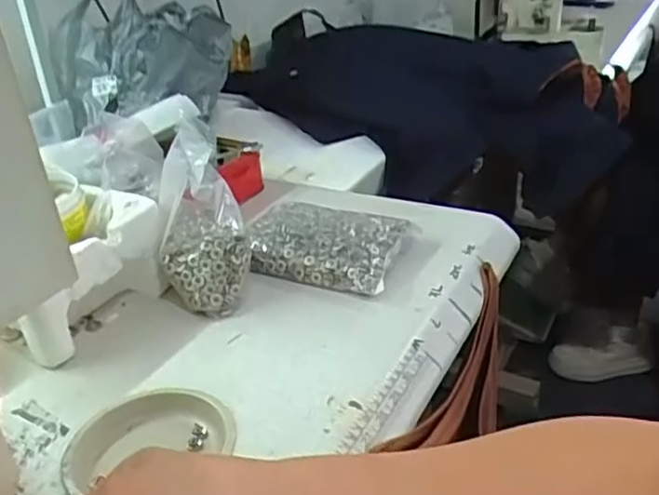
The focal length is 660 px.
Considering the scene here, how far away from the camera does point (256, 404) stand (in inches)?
20.37

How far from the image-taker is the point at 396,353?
0.574 m

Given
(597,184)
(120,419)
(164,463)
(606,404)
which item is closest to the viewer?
(164,463)

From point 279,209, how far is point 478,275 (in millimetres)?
229

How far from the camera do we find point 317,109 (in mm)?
1110

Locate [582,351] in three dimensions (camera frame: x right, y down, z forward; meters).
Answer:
(0.585, 0.240, 1.527)

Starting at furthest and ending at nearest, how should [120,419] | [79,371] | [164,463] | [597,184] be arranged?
[597,184] > [79,371] > [120,419] > [164,463]

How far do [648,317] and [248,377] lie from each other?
1.066 meters

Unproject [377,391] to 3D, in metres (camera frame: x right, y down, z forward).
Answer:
(0.038, 0.114, 0.523)

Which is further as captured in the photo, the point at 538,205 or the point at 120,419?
the point at 538,205

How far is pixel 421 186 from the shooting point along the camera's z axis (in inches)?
42.31

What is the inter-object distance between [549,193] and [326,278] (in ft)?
1.634

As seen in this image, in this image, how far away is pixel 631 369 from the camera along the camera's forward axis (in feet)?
4.880

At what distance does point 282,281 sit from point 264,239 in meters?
0.060

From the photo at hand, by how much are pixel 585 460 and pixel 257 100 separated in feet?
3.317

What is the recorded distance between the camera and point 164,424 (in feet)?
1.695

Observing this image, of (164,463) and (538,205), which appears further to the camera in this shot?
(538,205)

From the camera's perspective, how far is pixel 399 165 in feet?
3.397

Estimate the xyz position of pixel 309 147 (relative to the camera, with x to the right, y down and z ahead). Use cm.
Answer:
(-3.1, -15.3, 100.7)

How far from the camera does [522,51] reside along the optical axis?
1094 millimetres

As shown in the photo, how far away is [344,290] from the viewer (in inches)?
24.93

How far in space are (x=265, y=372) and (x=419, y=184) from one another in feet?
1.942

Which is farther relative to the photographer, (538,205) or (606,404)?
(606,404)
